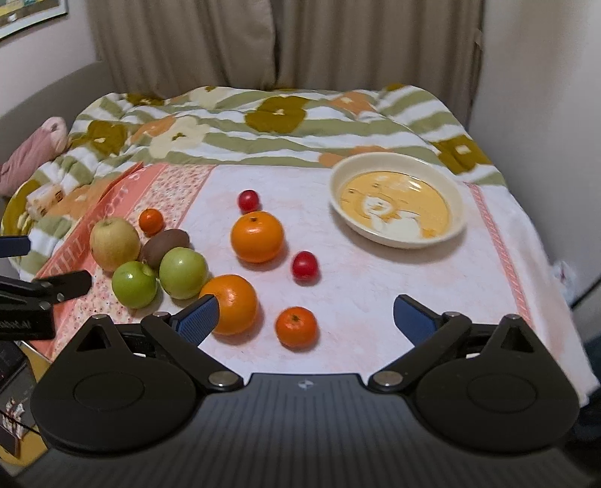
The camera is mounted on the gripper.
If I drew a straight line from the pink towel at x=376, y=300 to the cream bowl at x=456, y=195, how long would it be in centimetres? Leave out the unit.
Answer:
21.0
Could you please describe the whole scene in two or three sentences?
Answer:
Several round fruits in orange, green, yellowish, brown and red sit on a pale cloth with a reddish border, next to a shallow cream dish with a cartoon picture inside. Behind them are a flowered, striped quilt and closed curtains. Dark gripper fingers reach in from the bottom of the view.
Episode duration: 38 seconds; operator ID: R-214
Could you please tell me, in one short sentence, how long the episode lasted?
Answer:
The episode lasted 38 seconds.
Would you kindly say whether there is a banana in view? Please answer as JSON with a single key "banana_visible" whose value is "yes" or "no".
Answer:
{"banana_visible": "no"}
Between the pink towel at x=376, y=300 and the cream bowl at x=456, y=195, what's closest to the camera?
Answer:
pink towel
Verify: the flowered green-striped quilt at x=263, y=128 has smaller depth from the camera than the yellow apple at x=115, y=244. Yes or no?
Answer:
no
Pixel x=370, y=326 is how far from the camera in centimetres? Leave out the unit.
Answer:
26.4
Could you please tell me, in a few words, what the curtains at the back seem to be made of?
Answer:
Woven fabric.
